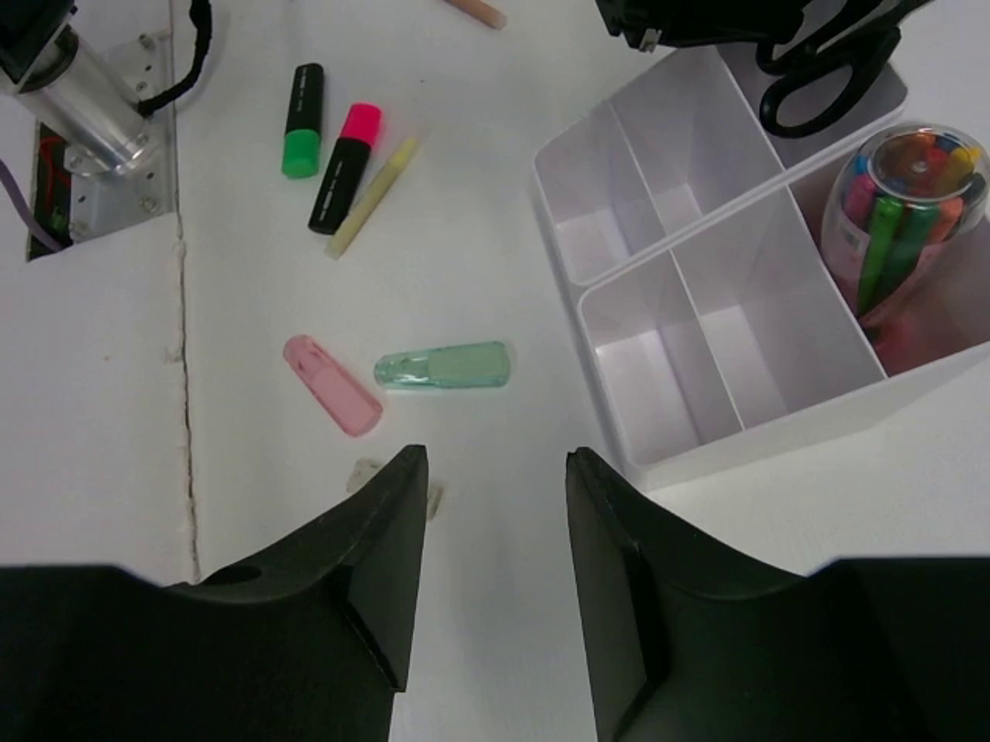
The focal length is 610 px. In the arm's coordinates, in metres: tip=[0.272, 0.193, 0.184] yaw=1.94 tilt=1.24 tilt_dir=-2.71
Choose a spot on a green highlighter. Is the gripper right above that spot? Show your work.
Green highlighter: at (888, 209)
Where the gripper would land: (567, 549)
Offset right in the image ≈ 0.129 m
Offset up in the image ≈ 0.094 m
Image right, in the arm's axes = (cos(yaw), sin(yaw)) = (cos(1.94), sin(1.94)) = (-0.361, 0.933)
Image up, in the arm's axes = (-sin(yaw), cos(yaw)) = (-0.933, -0.361)
Move = offset right × image right + offset up × image up = 0.129 × (-0.361, 0.933) + 0.094 × (-0.933, -0.361) = (-0.134, 0.086) m
Goal = tip + move = (0.272, 0.193) + (-0.134, 0.086) = (0.138, 0.279) m
Length of the move = √((-0.134)² + 0.086²) = 0.159 m
Lined up (within 0.02 m)? 0.159 ≥ 0.02, so no
